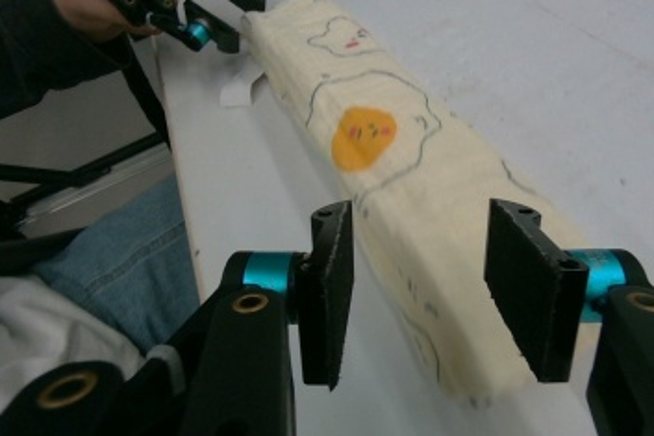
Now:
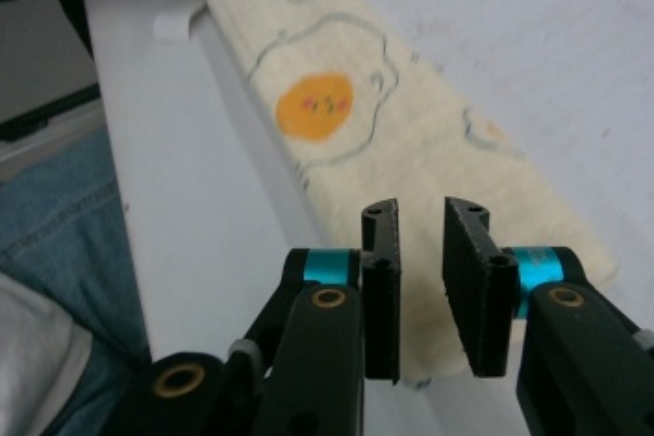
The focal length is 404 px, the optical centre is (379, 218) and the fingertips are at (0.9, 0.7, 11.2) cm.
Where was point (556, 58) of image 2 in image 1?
[575, 113]
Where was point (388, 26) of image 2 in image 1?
[424, 87]
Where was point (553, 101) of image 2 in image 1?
[574, 153]
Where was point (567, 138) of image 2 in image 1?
[589, 187]
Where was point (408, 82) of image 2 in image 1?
[449, 128]
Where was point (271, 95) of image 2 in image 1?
[325, 137]
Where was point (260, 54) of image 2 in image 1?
[311, 99]
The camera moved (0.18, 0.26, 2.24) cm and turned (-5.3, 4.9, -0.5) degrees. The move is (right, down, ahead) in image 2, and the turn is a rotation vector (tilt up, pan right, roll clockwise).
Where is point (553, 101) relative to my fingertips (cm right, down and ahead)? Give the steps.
Match in image 1: (574, 153)
Lens distortion: small
With the camera's turn undone = (574, 153) rotated by (5.3, -4.9, 0.5) degrees = (537, 119)
Shift in y = 119 − 101 = 18 px
Pixels from centre = 119 − 218 = -99 px
Depth = (focal length × move down − pixels from centre × move ahead) / shift = (404 × 0.26 − (-99) × 2.24) / 18 = (105.04 − (-221.76)) / 18 = 326.8 / 18 = 18.2 cm
Right of the camera = (x − centre x) × depth / focal length = (553 − 379) × 18.2 / 404 = 7.8 cm
Down from the camera = (y − centre y) × depth / focal length = (101 − 218) × 18.2 / 404 = -5.3 cm
From the fingertips = (right, down, depth) − fingertips = (7.8, -5.3, 18.2) − (0.9, 0.7, 11.2) = (6.9, -6.0, 7.0) cm
Between the fingers? no
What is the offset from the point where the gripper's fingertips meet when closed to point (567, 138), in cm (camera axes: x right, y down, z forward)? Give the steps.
Match in image 1: (589, 187)
Lens distortion: small
With the camera's turn undone = (589, 187) rotated by (5.3, -4.9, 0.5) degrees = (549, 153)
Shift in x = 549 − 567 = -18 px
Pixels from centre = 549 − 379 = 170 px
Depth = (focal length × move right − pixels from centre × move ahead) / shift = (404 × 0.18 − 170 × 2.24) / (-18) = (72.72 − 380.8) / (-18) = -308.08 / (-18) = 17.1 cm
Right of the camera = (x − centre x) × depth / focal length = (567 − 379) × 17.1 / 404 = 8.0 cm
Down from the camera = (y − centre y) × depth / focal length = (138 − 218) × 17.1 / 404 = -3.4 cm
From the fingertips = (right, down, depth) − fingertips = (8.0, -3.4, 17.1) − (0.9, 0.7, 11.2) = (7.1, -4.1, 5.9) cm
Between the fingers? no
